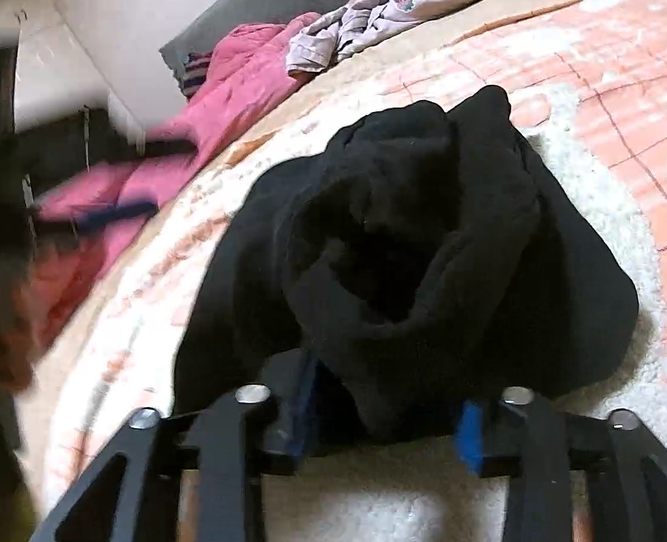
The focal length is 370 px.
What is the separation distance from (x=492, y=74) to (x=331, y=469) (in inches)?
14.58

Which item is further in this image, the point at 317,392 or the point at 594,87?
the point at 594,87

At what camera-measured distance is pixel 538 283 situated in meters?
0.107

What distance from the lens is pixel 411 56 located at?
55.1 centimetres

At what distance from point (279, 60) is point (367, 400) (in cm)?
108.5

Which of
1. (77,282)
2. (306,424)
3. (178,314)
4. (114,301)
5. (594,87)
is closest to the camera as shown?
(306,424)

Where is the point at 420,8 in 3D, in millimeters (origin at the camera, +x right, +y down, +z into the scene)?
(187, -612, 688)

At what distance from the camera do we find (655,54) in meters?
0.178

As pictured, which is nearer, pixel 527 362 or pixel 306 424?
pixel 306 424

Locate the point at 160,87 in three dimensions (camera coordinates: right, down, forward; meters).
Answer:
(-1.355, -1.317, 2.317)

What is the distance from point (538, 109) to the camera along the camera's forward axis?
224mm

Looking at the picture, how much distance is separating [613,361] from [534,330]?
3.0cm

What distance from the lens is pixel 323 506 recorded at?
136mm

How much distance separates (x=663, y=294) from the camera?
96mm

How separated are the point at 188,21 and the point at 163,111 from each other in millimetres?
761

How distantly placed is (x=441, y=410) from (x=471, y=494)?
4.1 cm

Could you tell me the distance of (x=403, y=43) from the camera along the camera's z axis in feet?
2.129

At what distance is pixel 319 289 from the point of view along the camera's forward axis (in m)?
0.111

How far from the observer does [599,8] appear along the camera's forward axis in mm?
292

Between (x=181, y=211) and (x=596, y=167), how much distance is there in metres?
0.637

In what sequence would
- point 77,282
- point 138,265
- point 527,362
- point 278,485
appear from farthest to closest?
point 77,282, point 138,265, point 278,485, point 527,362

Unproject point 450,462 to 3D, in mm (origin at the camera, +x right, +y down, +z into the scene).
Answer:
(40, 72, 119)

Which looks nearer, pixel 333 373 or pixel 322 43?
pixel 333 373
